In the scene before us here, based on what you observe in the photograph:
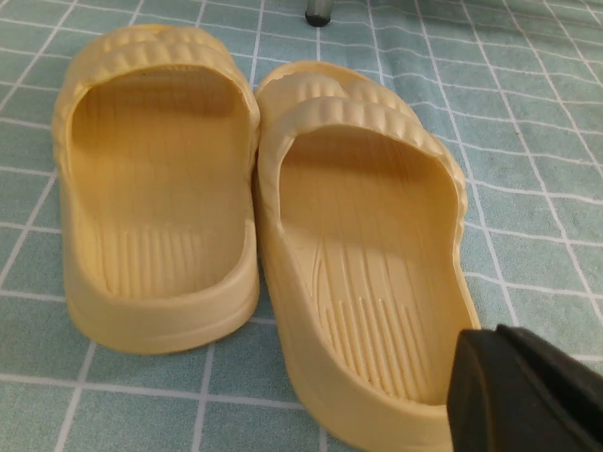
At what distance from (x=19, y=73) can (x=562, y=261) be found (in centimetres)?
34.8

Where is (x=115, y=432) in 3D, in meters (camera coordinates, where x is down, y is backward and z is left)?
(0.076, -0.206, 0.068)

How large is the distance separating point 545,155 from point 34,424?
0.34 m

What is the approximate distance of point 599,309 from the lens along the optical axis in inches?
11.50

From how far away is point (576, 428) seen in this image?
8.2 cm

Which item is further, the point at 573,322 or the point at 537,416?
the point at 573,322

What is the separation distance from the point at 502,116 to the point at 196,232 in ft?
0.87

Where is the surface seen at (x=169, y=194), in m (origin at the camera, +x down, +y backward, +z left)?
(-0.015, -0.268, 0.063)

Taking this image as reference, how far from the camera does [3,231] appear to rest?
26.6 cm

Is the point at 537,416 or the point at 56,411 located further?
the point at 56,411

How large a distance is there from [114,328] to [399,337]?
114mm

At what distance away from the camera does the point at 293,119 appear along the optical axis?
0.25 metres

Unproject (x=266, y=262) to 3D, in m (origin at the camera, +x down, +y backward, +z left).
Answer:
(0.017, -0.255, 0.016)

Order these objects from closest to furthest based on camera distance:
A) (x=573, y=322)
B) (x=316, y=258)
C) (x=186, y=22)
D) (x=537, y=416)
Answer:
(x=537, y=416)
(x=316, y=258)
(x=573, y=322)
(x=186, y=22)

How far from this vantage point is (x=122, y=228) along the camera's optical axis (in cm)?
24.8

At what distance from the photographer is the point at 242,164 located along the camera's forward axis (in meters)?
0.27

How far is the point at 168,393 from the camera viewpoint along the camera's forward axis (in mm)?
220

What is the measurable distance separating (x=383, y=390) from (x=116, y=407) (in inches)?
4.01

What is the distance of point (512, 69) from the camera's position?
47.9 centimetres

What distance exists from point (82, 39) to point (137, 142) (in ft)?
0.54

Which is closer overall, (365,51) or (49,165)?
(49,165)

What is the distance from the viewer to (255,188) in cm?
27.1

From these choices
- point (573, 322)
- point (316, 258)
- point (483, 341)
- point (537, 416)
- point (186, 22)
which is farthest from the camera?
point (186, 22)
